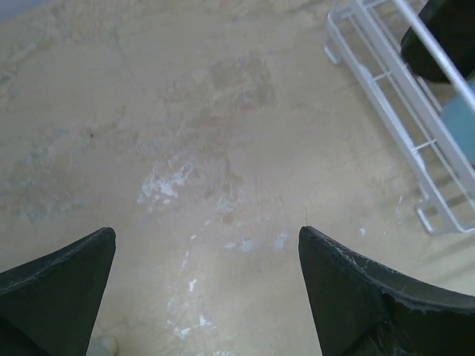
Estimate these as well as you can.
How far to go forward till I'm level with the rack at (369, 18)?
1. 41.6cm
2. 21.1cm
2
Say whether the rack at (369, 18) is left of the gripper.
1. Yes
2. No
2
